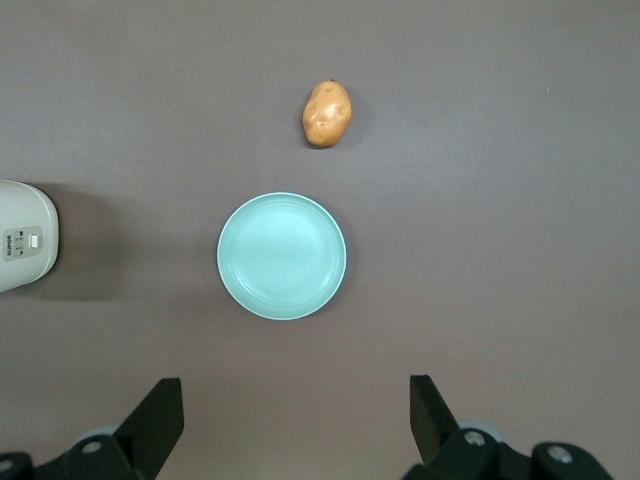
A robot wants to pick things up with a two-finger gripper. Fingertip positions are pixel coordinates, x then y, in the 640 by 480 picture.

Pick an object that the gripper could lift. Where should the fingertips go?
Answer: [[300, 104], [354, 128]]

